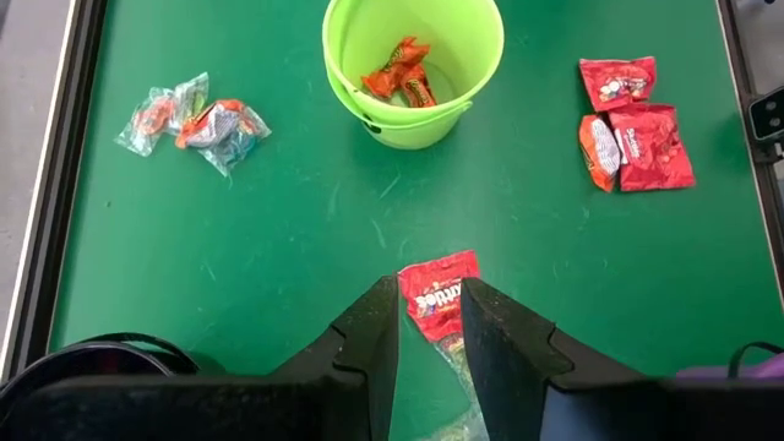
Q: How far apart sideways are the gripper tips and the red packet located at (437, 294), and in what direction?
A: 0.029 meters right, roughly.
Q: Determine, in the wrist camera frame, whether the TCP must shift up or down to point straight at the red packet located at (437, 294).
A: Direction: down.
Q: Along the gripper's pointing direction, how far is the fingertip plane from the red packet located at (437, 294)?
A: 0.236 meters more.
